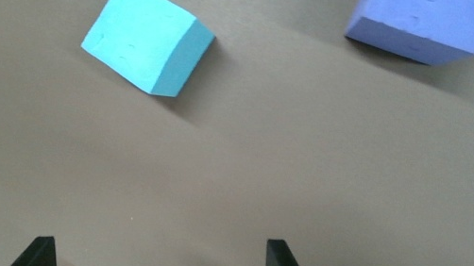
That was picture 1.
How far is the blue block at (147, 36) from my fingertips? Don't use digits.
fourteen centimetres

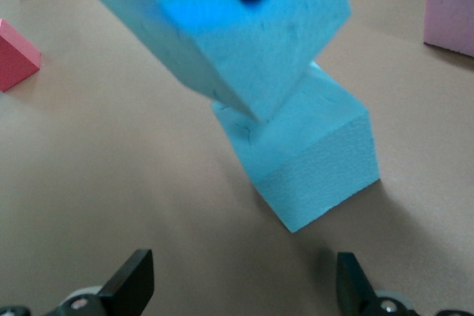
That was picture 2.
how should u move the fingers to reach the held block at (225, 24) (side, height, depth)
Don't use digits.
zero centimetres left, ten centimetres up and five centimetres back

